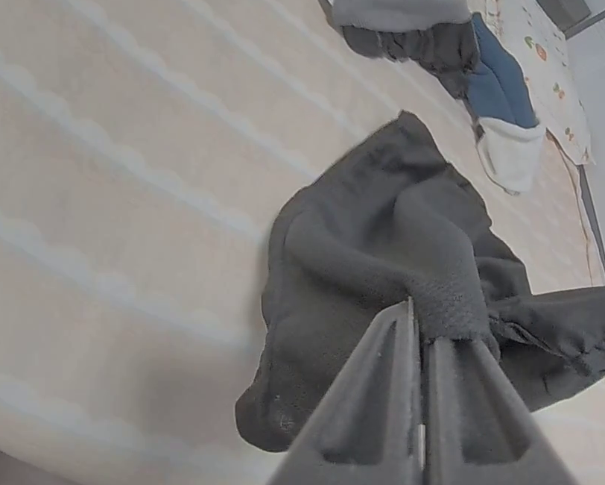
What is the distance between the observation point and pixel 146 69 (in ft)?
0.88

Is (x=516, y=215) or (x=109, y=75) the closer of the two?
(x=109, y=75)

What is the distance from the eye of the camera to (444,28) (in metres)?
0.45

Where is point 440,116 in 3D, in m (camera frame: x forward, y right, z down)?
(0.512, 0.196, -0.177)

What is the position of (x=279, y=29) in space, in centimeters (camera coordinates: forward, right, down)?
(35.6, -3.3, -20.8)

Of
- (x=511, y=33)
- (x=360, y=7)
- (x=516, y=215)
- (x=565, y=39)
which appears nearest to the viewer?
(x=360, y=7)

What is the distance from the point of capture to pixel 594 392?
565 mm

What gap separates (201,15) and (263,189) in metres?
0.16

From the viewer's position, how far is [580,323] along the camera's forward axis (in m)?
0.20

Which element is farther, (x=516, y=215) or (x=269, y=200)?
(x=516, y=215)

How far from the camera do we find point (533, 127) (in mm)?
493

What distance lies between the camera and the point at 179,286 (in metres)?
0.26

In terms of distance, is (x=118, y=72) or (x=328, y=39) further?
(x=328, y=39)

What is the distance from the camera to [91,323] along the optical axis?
0.725ft

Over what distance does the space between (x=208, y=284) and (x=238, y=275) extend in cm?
2.3

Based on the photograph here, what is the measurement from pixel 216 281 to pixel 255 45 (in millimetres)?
213

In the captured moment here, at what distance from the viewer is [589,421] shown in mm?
522

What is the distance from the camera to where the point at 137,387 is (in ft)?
0.75

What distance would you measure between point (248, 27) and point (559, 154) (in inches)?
34.54

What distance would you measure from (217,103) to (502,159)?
0.43m

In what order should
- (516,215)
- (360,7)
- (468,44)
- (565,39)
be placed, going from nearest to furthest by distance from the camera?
(360,7), (468,44), (516,215), (565,39)

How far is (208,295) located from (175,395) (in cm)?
6.5

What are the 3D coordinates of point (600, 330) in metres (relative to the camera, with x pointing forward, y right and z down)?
(0.195, 0.171, 0.066)
